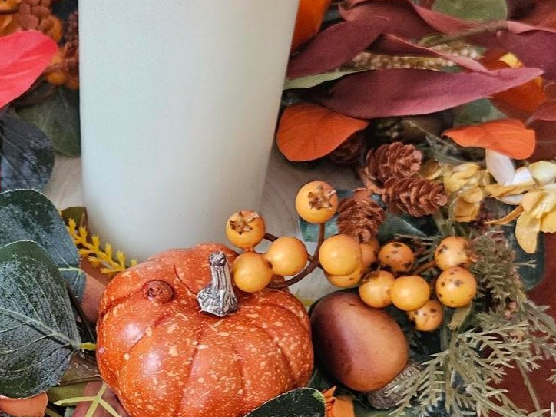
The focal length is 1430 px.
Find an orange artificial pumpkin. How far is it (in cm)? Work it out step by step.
Position in the image: (198, 344)
Edges: (98, 330), (311, 359)
Size in the image = √((311 − 98)² + (359 − 330)²) = 215 px
True size ≈ 6.3 cm
Distance = focal length × true size ÷ size in the image = 1430 × 6.3 ÷ 215 = 41.9 cm
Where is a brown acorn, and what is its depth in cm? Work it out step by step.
Position in the image: (357, 342)
Edges: (318, 302), (393, 378)
Size in the image = √((393 − 318)² + (378 − 302)²) = 107 px
True size ≈ 3.3 cm
Distance = focal length × true size ÷ size in the image = 1430 × 3.3 ÷ 107 = 44.1 cm
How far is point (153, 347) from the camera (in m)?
0.414
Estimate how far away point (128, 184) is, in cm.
47.2
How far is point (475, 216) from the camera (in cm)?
47.3
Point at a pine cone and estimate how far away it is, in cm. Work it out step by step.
Position in the image: (415, 195)
Edges: (383, 190), (448, 200)
Size in the image = √((448 − 383)² + (200 − 190)²) = 66 px
True size ≈ 2.1 cm
Distance = focal length × true size ÷ size in the image = 1430 × 2.1 ÷ 66 = 45.5 cm
